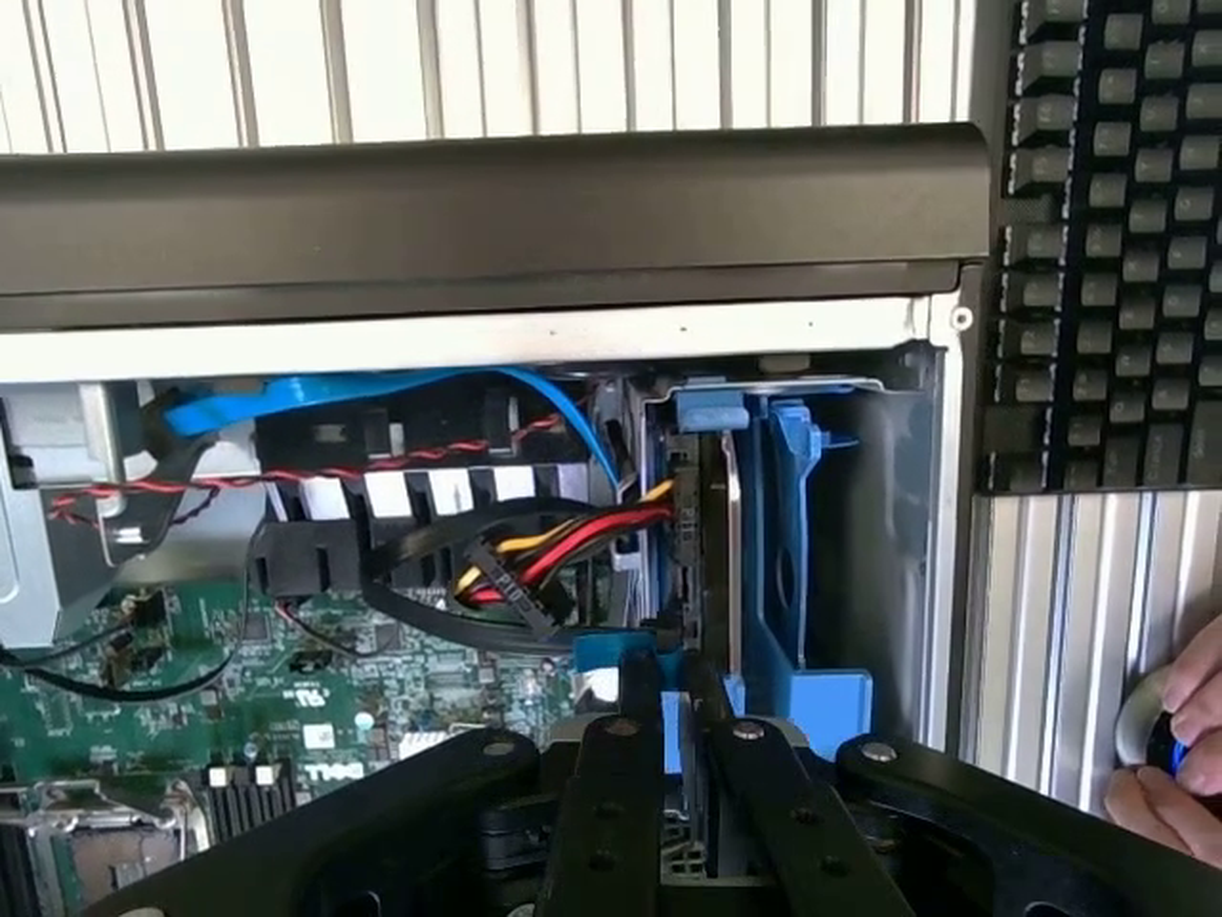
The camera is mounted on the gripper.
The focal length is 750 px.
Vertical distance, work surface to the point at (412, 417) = 111 millimetres
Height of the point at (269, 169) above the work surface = 175 millimetres
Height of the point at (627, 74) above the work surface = 0 millimetres
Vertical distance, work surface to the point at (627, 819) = 269 millimetres
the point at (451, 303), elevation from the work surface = 177 millimetres
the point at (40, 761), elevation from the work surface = 18 millimetres
